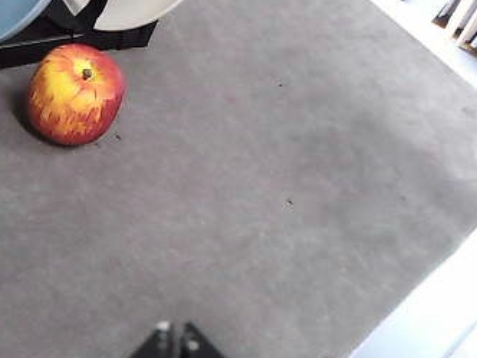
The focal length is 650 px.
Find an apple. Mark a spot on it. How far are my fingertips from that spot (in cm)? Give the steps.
Where the fingertips would meet: pixel (176, 345), depth ≈ 13.3 cm
Apple: pixel (78, 84), depth ≈ 47.2 cm
Forward = object depth − fingertip depth = 47.2 − 13.3 = 33.9 cm
Right of the fingertips ≈ -7.1 cm
Down from the fingertips ≈ -12.1 cm
Total distance = √(forward² + right² + down²) = √(33.9² + (-7.1)² + (-12.1)²) = 36.7 cm
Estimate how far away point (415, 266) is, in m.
0.606
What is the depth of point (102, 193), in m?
0.499
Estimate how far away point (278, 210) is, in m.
0.576
